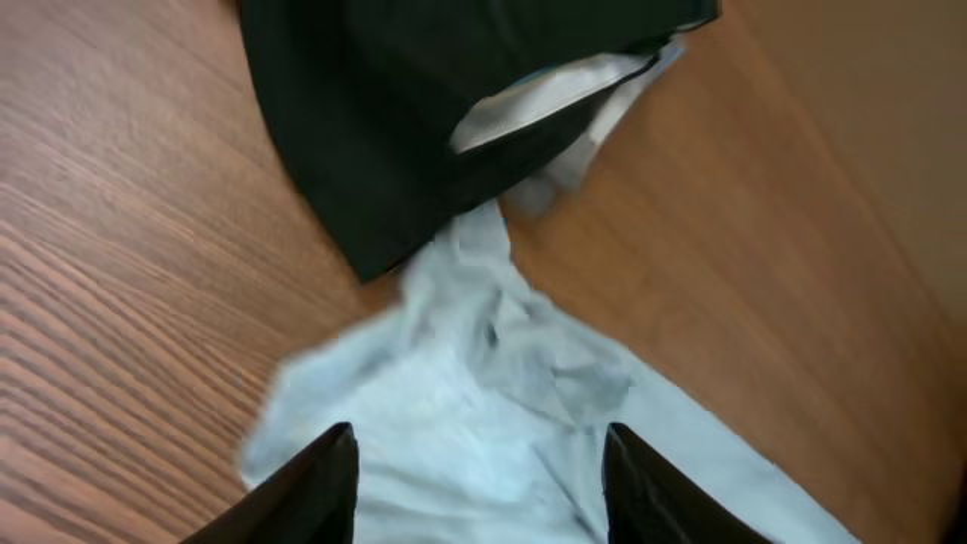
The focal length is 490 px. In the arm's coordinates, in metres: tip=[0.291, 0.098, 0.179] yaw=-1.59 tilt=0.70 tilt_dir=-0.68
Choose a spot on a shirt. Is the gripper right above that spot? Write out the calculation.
Shirt: pixel (499, 395)
Spot straight below the gripper: (317, 357)
Offset right in the image ≈ 0.110 m
Offset up in the image ≈ -0.026 m
Image right, in the arm's axes = (cos(yaw), sin(yaw)) = (cos(-1.59), sin(-1.59)) = (-0.019, -1.000)
Image up, in the arm's axes = (-sin(yaw), cos(yaw)) = (1.000, -0.019)
Move = offset right × image right + offset up × image up = 0.110 × (-0.019, -1.000) + (-0.026) × (1.000, -0.019) = (-0.028, -0.110) m
Target = tip + move = (0.291, 0.098) + (-0.028, -0.110) = (0.263, -0.012) m
Length of the move = √((-0.028)² + (-0.110)²) = 0.114 m
Lined up (within 0.02 m)? 0.114 ≥ 0.02, so no
